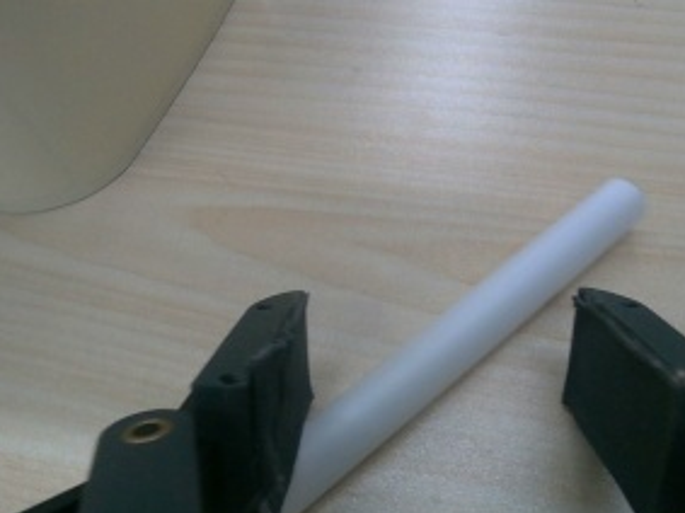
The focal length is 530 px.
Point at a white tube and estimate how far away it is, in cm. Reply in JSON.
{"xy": [347, 429], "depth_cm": 9.5}
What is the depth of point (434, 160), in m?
0.145
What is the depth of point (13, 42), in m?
0.108
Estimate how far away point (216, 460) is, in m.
0.066
